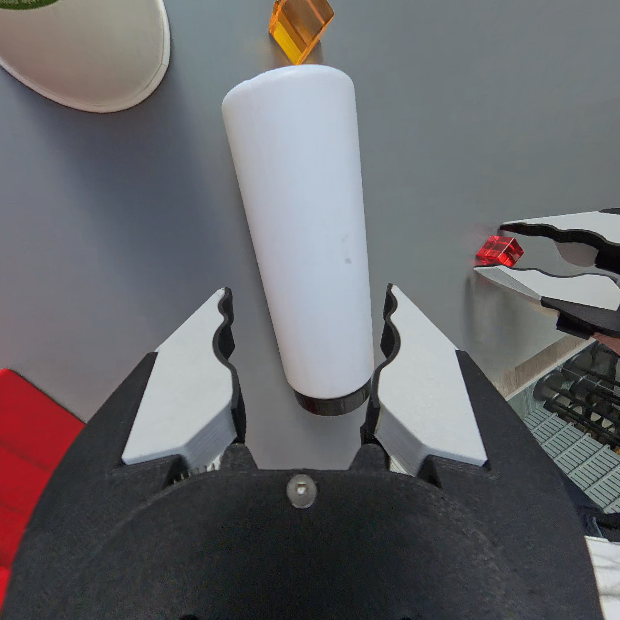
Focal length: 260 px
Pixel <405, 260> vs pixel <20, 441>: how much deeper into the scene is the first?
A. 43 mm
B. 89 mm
B
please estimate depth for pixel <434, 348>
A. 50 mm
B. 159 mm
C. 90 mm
C
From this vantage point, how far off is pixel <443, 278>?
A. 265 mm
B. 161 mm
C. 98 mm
A
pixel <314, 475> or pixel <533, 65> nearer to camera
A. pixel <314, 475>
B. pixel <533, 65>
A
